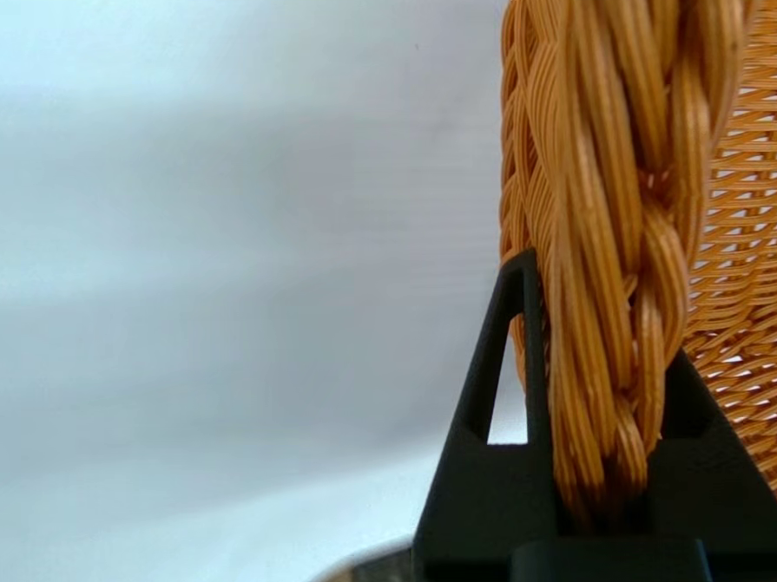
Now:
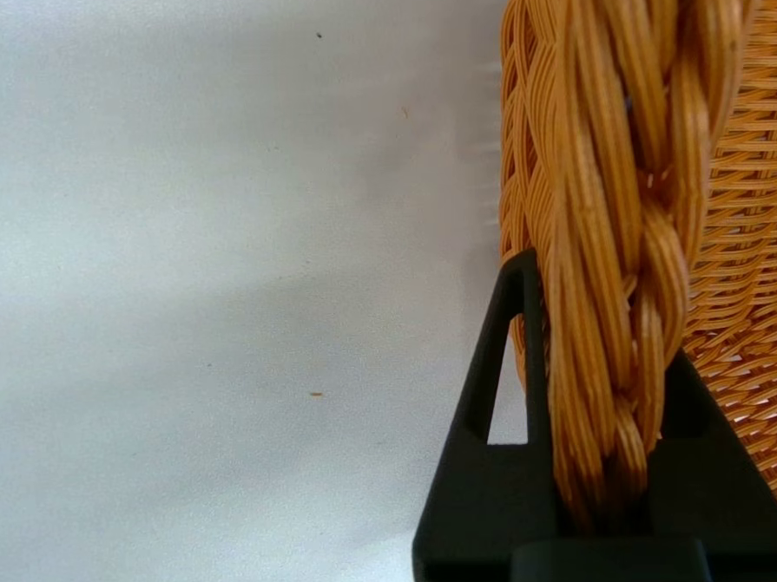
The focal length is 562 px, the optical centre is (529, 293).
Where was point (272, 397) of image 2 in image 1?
[340, 315]
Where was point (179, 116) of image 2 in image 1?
[320, 118]
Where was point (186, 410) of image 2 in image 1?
[286, 316]
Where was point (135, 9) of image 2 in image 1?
[309, 56]
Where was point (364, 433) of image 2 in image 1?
[395, 353]
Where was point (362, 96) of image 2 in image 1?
[423, 117]
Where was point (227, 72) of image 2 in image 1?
[351, 95]
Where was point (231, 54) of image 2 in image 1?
[354, 85]
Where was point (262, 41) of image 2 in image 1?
[372, 79]
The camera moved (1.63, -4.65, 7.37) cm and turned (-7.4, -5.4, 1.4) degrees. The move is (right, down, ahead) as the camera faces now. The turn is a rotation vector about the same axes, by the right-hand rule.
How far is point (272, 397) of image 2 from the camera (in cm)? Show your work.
Same point in image 1: (340, 315)
Lens distortion: small
Without the rotation = (340, 315) rotated by (7.4, 5.4, -1.4) degrees = (397, 246)
Disparity in y = 246 - 397 = -151 px
Pixels from centre = 246 - 293 = -47 px
Depth = (focal length × move down - pixels from centre × move ahead) / disparity = (562 × (-4.65) - (-47) × 7.37) / (-151) = (-2613.3 - (-346.39)) / (-151) = -2266.91 / (-151) = 15.0 cm
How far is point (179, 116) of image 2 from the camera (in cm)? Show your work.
Same point in image 1: (320, 118)
Lens distortion: small
Without the rotation = (320, 118) rotated by (7.4, 5.4, -1.4) degrees = (365, 46)
Disparity in x = 365 - 179 = 186 px
Pixels from centre = 365 - 529 = -164 px
Depth = (focal length × move right - pixels from centre × move ahead) / disparity = (562 × 1.63 - (-164) × 7.37) / 186 = (916.06 - (-1208.68)) / 186 = 2124.74 / 186 = 11.4 cm
